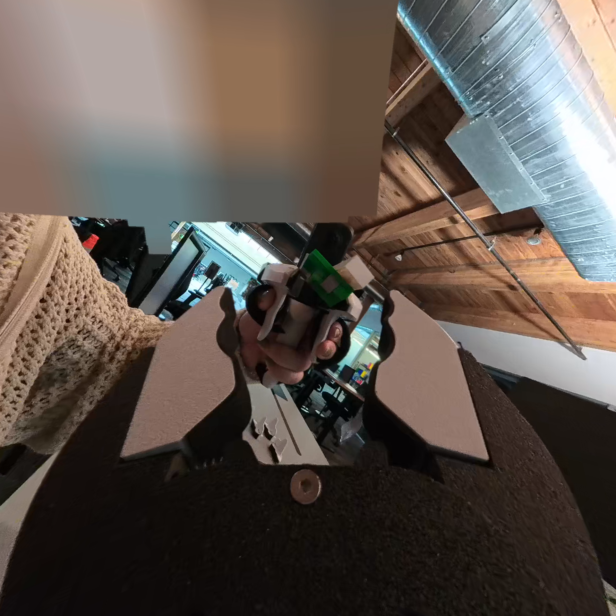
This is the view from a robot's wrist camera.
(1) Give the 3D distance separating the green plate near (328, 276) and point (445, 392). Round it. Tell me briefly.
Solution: Measured point to point, the green plate near (328, 276) and point (445, 392) are 9cm apart.
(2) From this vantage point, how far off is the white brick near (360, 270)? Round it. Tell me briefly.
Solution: In this image, the depth of the white brick near (360, 270) is roughly 14cm.
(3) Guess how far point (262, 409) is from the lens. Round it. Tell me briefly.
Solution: Relative to the camera, point (262, 409) sits at a depth of 105cm.
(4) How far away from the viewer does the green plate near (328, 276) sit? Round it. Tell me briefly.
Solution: Relative to the camera, the green plate near (328, 276) sits at a depth of 15cm.
